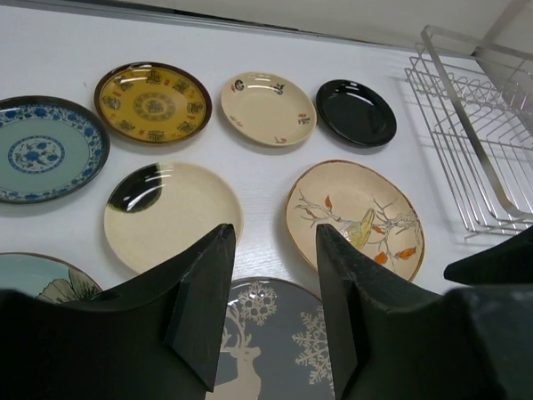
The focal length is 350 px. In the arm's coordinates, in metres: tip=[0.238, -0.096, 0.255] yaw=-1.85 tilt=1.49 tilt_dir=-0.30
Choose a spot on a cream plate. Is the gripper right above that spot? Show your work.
Cream plate: pixel (166, 204)
Going straight down, the gripper lands at: (209, 342)
Gap right in the picture ~ -0.066 m
Gap up in the picture ~ 0.147 m
Picture right, in the arm's axes = (cos(yaw), sin(yaw)) = (cos(-1.85), sin(-1.85)) = (-0.276, -0.961)
Picture up, in the arm's axes = (-sin(yaw), cos(yaw)) = (0.961, -0.276)
Move = gap right * picture right + gap up * picture up = -0.066 * (-0.276, -0.961) + 0.147 * (0.961, -0.276) = (0.159, 0.023) m
New position = tip + move = (0.238, -0.096) + (0.159, 0.023) = (0.397, -0.073) m
Length of the move = sqrt(0.159**2 + 0.023**2) = 0.161 m
Lined up (within 0.02 m)? 0.161 >= 0.02, so no
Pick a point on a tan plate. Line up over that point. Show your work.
Tan plate: pixel (341, 194)
Going straight down, the gripper lands at: (209, 342)
Gap right in the picture ~ 0.161 m
Gap up in the picture ~ 0.202 m
Picture right, in the arm's axes = (cos(yaw), sin(yaw)) = (cos(-1.85), sin(-1.85)) = (-0.276, -0.961)
Picture up, in the arm's axes = (-sin(yaw), cos(yaw)) = (0.961, -0.276)
Move = gap right * picture right + gap up * picture up = 0.161 * (-0.276, -0.961) + 0.202 * (0.961, -0.276) = (0.150, -0.210) m
New position = tip + move = (0.238, -0.096) + (0.150, -0.210) = (0.388, -0.306) m
Length of the move = sqrt(0.150**2 + (-0.210)**2) = 0.258 m
Already lined up (within 0.02 m)? 0.258 >= 0.02, so no
